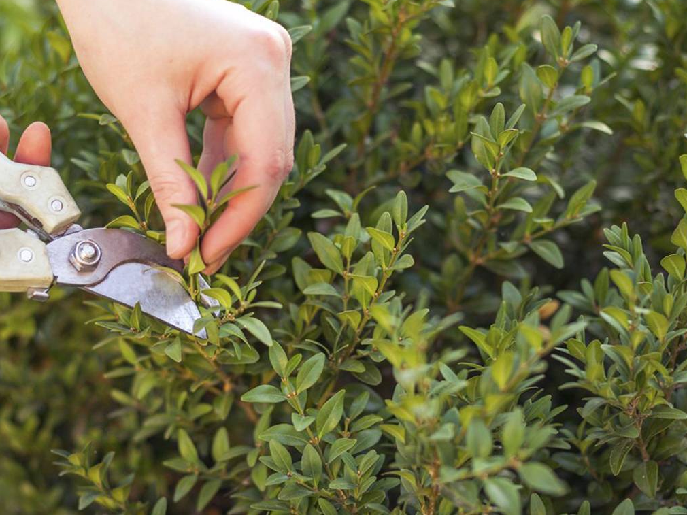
spatial distance the pruning shears at [3, 189] to the metal blade at [126, 274] ... 6.2 cm.
the metal blade at [126, 274] long side ... 6.8 cm.
the metal blade at [126, 274] physical width ... 2.9 cm.
